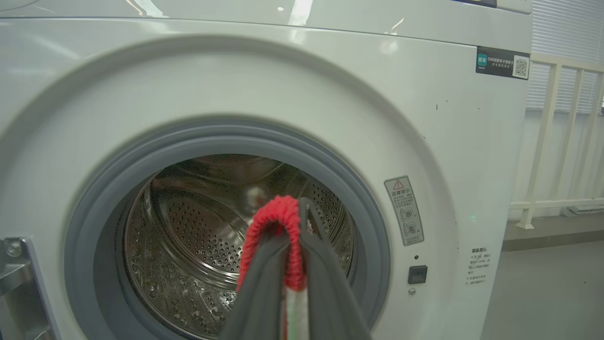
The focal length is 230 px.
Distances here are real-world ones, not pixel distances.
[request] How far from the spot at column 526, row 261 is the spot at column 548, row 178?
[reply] roughly 0.503 m
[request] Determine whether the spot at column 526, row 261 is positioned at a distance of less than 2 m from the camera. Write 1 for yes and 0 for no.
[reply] 1
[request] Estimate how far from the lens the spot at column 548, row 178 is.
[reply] 1.205 m or so.
